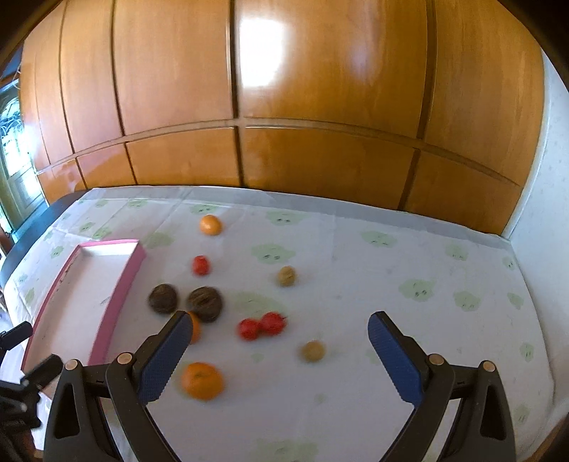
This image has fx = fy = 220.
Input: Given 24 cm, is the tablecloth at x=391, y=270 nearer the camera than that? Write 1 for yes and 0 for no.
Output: 0
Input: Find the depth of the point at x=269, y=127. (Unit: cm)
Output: Approximately 40.7 cm.
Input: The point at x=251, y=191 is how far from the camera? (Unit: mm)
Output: Approximately 481 mm.
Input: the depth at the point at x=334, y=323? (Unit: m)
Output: Approximately 0.253 m.
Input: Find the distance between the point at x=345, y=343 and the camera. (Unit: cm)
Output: Approximately 23.3 cm.
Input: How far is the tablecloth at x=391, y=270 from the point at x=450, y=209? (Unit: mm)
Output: Approximately 288 mm.
